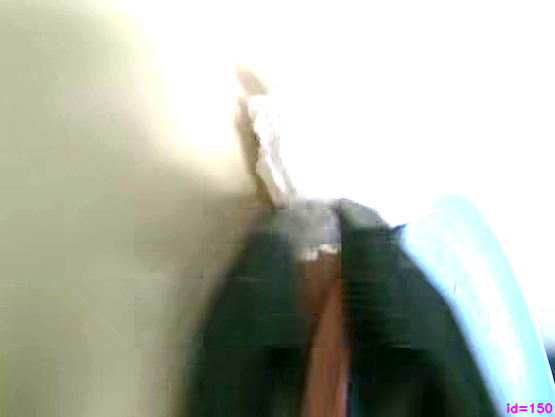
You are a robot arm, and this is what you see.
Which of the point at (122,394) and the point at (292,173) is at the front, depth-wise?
Looks like the point at (122,394).
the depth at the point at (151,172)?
I'd say 10.0cm.
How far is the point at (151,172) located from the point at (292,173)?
Straight line: 3.5cm.
